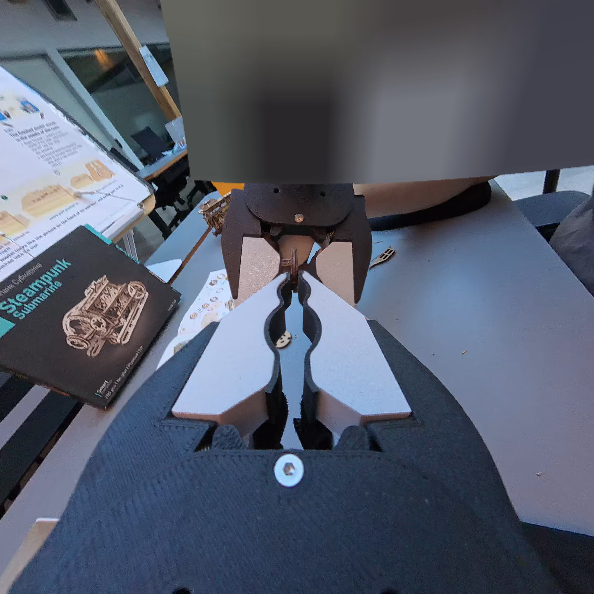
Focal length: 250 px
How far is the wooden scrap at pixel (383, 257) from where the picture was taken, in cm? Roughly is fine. 34 cm
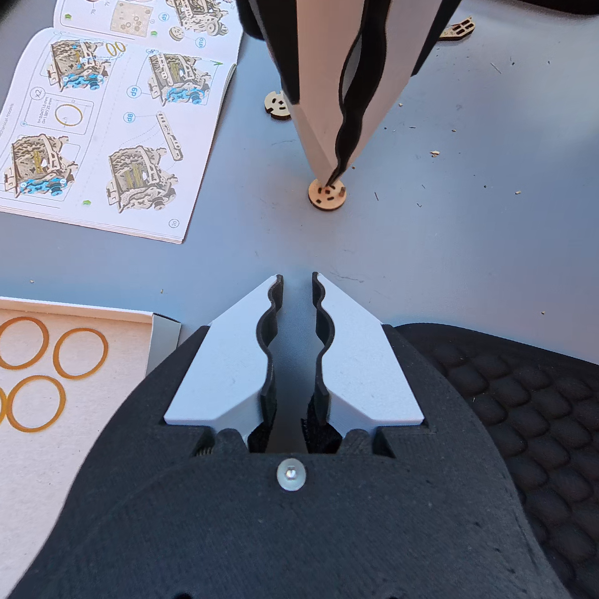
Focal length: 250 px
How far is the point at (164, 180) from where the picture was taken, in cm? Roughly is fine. 17 cm
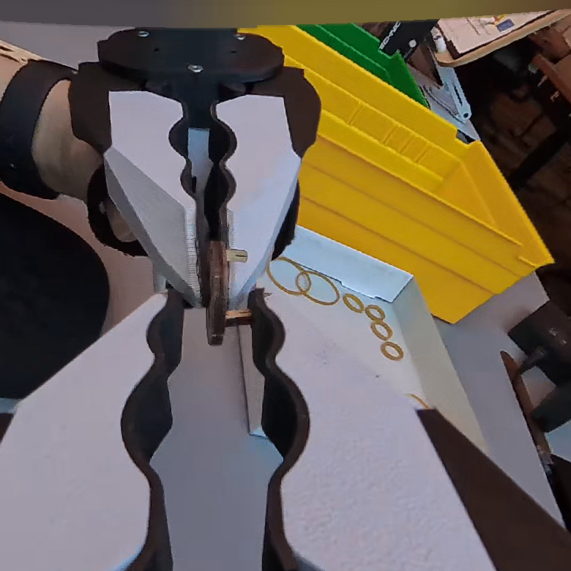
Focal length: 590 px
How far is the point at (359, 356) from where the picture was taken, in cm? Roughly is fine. 46 cm
